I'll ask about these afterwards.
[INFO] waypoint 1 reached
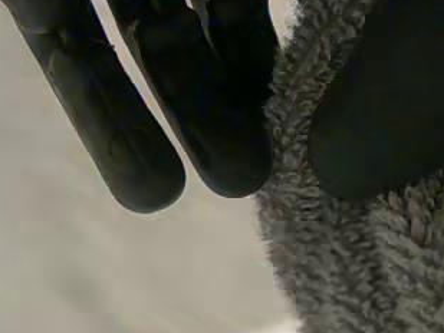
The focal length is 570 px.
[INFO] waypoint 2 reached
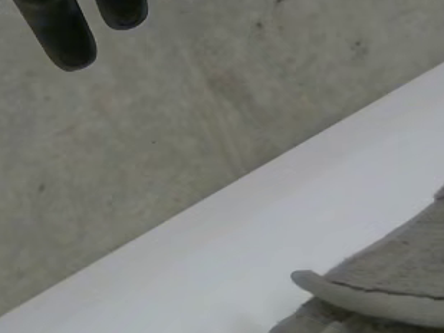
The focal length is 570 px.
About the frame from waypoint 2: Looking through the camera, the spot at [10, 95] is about 630 mm away.
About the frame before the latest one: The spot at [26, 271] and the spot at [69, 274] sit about 38 mm from each other.
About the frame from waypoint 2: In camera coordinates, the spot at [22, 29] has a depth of 627 mm.
